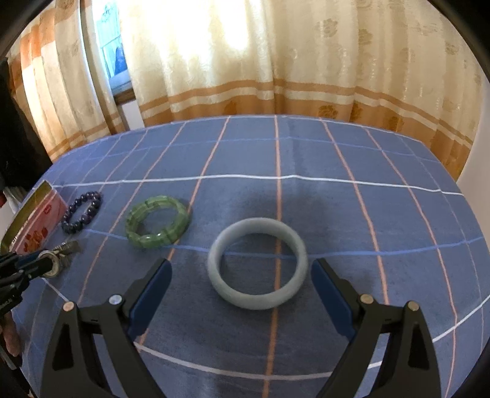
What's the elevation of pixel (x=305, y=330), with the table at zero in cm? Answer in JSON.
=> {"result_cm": 0.0}
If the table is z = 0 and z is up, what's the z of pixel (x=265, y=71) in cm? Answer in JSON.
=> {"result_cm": 5.7}
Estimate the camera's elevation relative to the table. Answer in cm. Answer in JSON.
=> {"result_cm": 13.2}
